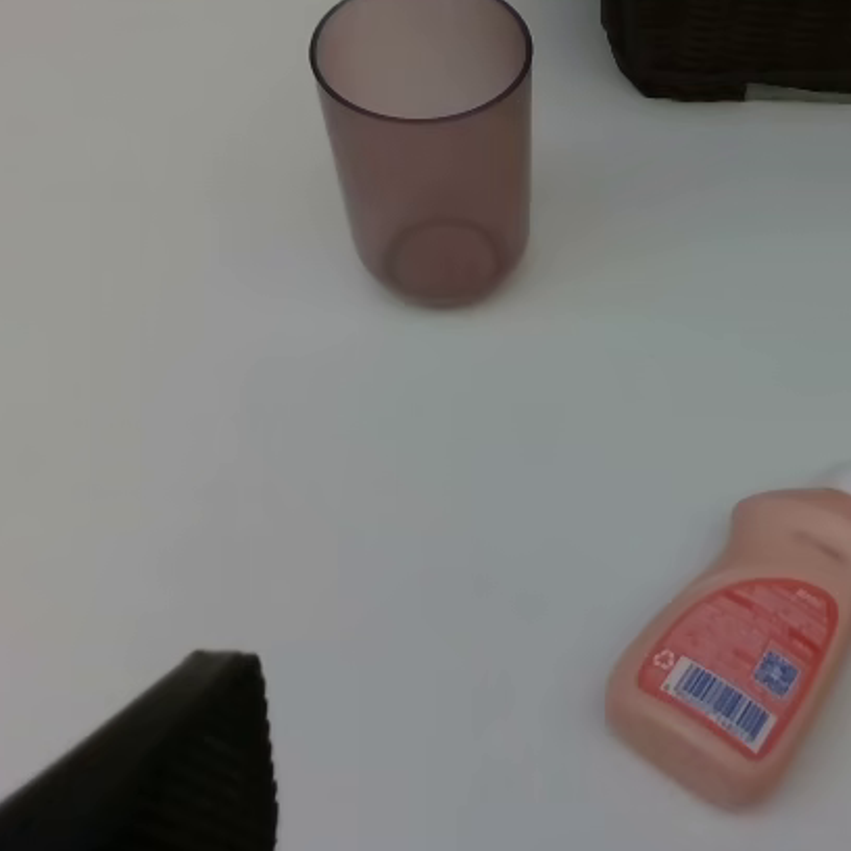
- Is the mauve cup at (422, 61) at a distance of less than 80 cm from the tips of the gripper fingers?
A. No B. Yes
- B
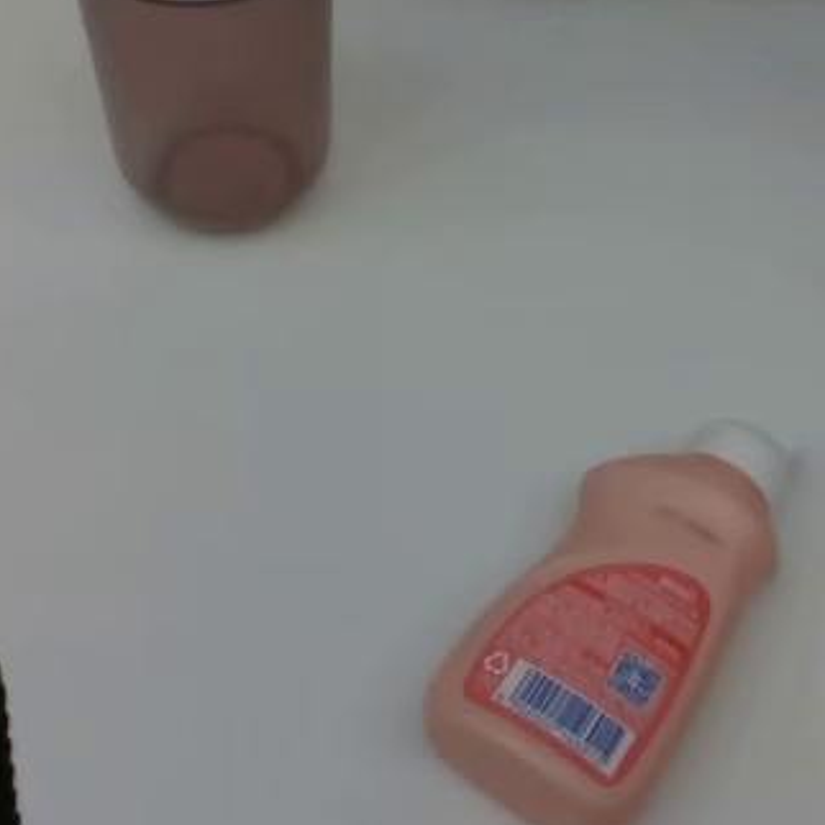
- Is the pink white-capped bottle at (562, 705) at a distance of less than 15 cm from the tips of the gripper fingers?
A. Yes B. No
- B
